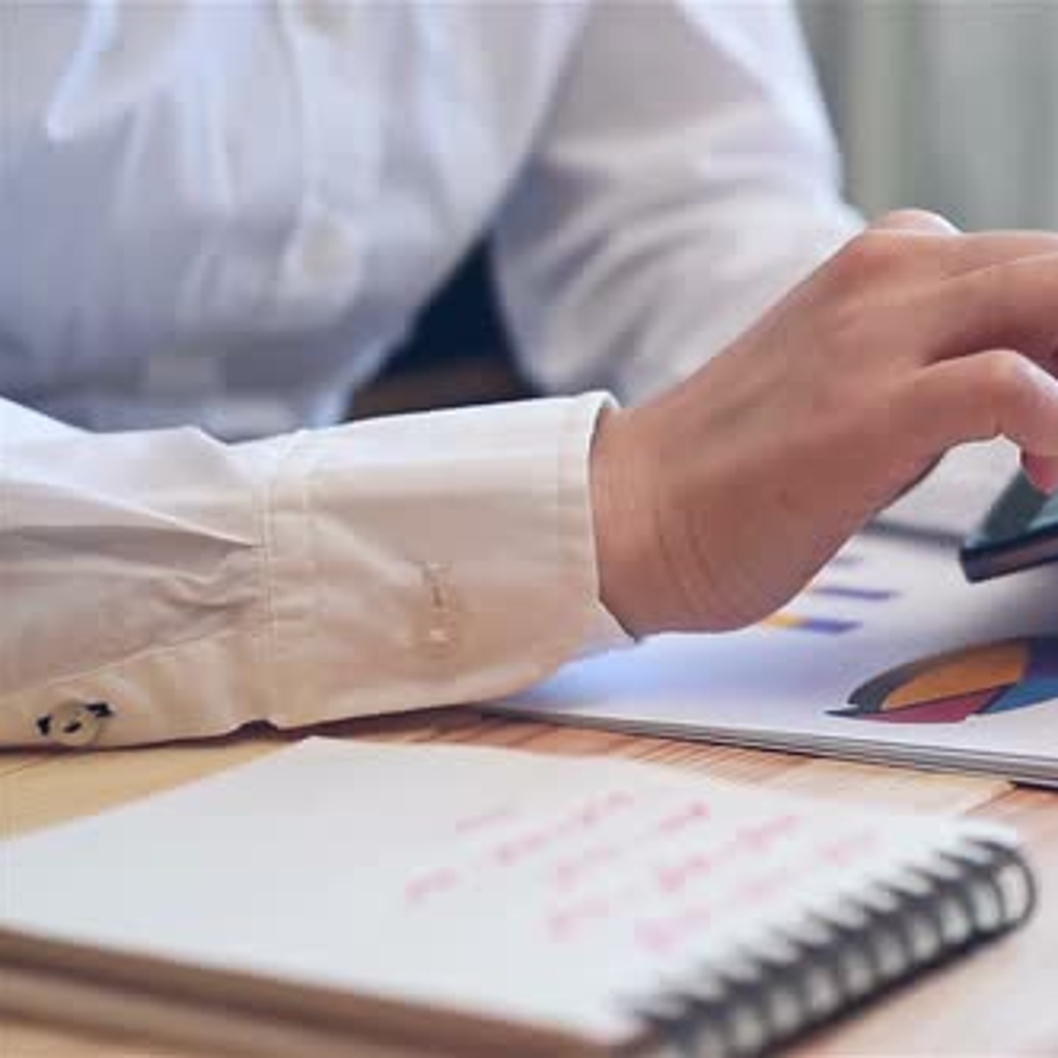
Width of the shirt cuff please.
approx. 7.2 cm

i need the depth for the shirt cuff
approx. 82.3 cm

